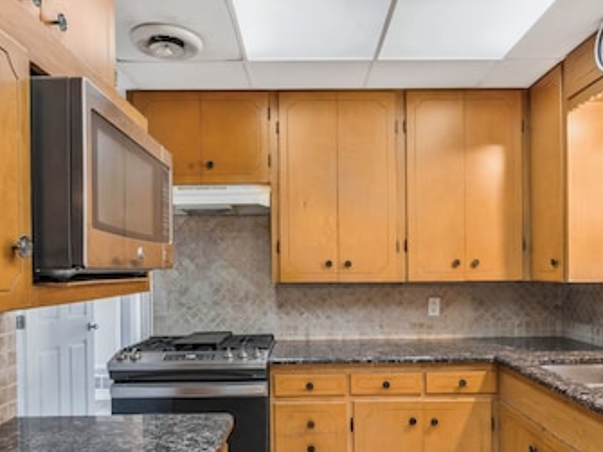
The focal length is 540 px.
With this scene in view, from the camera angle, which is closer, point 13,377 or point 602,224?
point 13,377

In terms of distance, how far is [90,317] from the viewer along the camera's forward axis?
3.39 metres

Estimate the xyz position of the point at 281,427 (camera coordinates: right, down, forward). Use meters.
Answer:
(-0.10, 1.00, 2.59)

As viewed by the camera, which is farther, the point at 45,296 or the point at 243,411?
the point at 243,411

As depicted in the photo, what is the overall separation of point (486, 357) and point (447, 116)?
1338 mm

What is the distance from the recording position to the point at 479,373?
260 cm

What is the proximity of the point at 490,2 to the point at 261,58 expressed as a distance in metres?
1.03

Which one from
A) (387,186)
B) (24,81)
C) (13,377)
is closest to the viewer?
(24,81)

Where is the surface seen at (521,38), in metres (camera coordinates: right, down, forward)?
(0.96, -0.81, 2.41)

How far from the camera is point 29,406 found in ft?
8.61

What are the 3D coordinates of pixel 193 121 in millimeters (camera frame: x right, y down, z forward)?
(-594, -568, 3051)

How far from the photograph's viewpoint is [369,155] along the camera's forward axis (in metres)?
3.03

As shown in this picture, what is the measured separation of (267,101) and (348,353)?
1444 mm

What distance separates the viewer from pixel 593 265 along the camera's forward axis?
8.36 ft

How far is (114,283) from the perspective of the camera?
1.36 meters

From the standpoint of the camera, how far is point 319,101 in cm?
305

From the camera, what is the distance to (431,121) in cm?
304

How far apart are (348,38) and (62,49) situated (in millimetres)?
1468

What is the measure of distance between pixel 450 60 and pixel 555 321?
1700 mm

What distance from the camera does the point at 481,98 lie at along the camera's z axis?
305cm

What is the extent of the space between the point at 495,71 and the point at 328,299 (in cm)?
154

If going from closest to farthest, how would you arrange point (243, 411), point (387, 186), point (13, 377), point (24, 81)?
point (24, 81)
point (13, 377)
point (243, 411)
point (387, 186)
